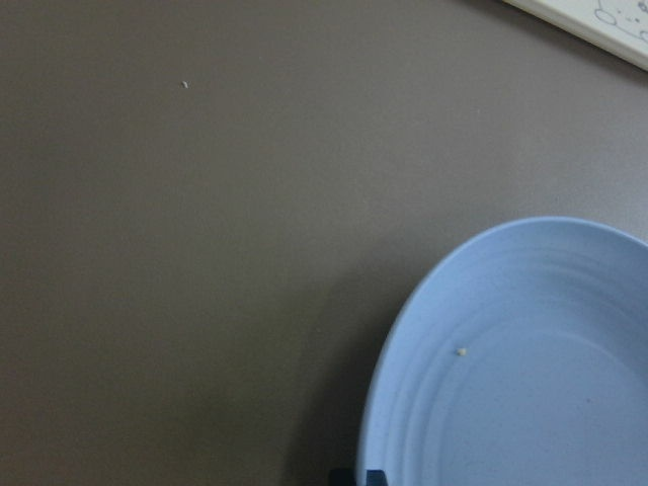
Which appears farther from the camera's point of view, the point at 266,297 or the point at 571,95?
the point at 571,95

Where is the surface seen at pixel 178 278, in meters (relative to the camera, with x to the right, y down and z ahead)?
(-0.056, 0.013, 0.182)

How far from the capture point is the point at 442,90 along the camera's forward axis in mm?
264

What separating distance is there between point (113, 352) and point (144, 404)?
2.1 cm

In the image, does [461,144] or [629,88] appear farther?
[629,88]

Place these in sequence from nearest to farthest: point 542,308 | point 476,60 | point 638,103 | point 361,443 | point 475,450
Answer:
point 361,443 → point 475,450 → point 542,308 → point 476,60 → point 638,103

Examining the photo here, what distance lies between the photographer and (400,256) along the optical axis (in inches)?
8.58

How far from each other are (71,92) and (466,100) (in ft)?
0.654

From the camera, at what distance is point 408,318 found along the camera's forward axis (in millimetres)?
181

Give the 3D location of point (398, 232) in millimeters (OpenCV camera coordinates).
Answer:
(35, -6, 222)

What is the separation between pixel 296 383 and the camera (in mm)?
181

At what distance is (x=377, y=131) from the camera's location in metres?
0.239

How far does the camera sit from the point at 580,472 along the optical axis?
0.668 ft

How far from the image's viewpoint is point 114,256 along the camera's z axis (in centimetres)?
17.7

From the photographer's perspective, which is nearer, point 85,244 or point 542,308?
point 85,244

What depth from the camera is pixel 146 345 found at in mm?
170

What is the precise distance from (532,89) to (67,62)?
25.3 centimetres

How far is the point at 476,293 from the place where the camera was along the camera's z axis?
0.661 ft

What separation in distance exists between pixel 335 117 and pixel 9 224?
0.146 m

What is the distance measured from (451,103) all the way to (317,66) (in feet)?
0.257

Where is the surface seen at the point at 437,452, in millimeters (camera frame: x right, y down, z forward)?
(44, 81, 185)

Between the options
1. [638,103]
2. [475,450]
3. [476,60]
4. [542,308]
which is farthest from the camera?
[638,103]

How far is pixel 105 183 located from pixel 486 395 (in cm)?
17.8
